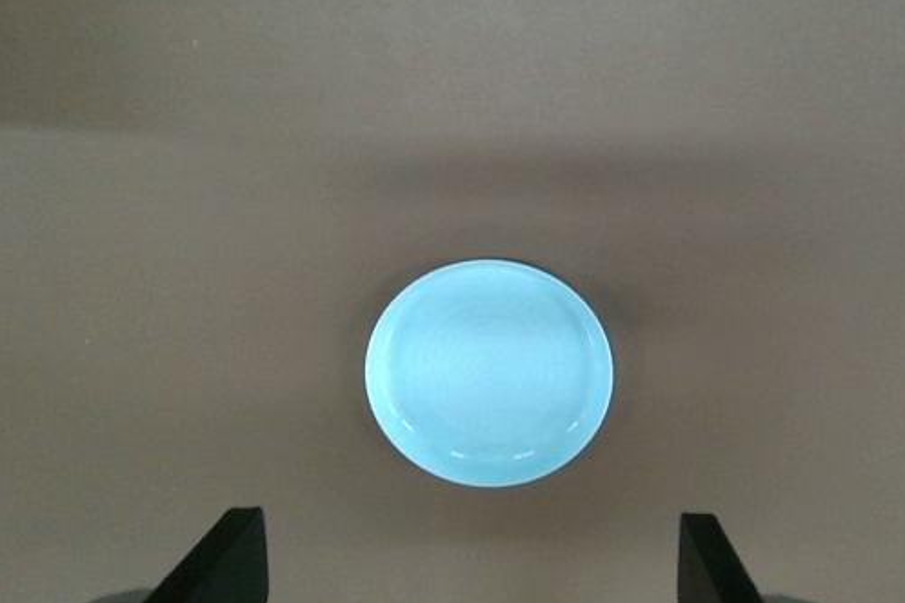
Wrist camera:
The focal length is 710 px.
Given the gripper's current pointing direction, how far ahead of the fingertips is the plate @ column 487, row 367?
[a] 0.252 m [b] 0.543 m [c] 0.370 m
[c] 0.370 m
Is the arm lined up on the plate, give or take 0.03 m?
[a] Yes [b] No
[b] No
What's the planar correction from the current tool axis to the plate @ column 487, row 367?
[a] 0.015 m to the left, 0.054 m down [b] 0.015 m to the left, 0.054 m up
[a] 0.015 m to the left, 0.054 m down
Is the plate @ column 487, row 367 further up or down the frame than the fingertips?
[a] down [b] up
[b] up
